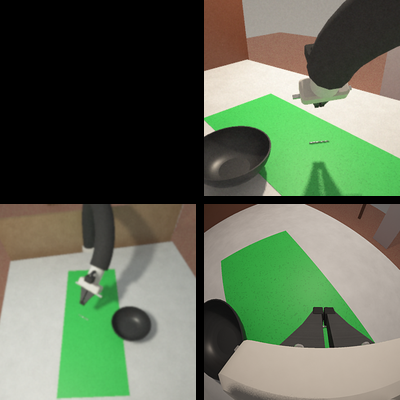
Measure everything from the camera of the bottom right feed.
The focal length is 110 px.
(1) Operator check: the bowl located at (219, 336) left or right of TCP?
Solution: left
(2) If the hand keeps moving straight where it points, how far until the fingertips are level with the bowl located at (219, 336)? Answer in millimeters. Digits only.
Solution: 26
